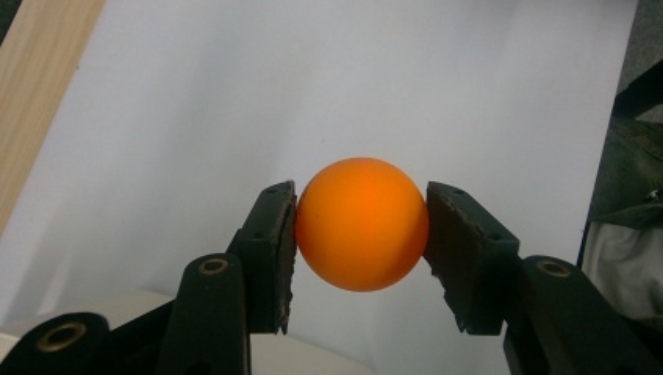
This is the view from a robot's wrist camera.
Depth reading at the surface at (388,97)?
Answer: Looks like 328mm.
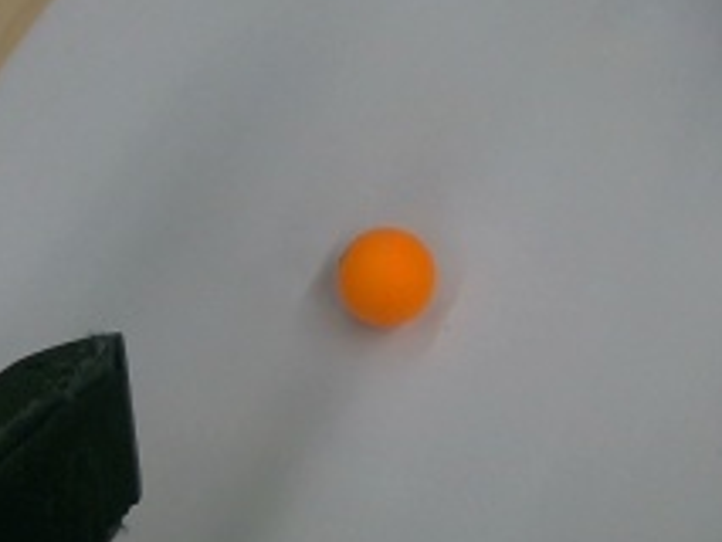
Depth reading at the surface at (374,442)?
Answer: Looks like 309mm.
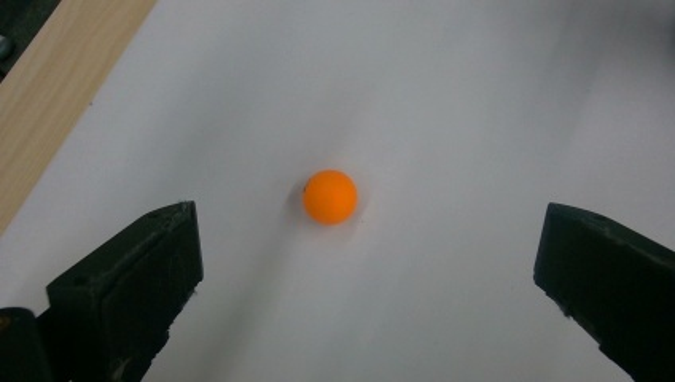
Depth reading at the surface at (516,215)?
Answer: Looks like 280mm.
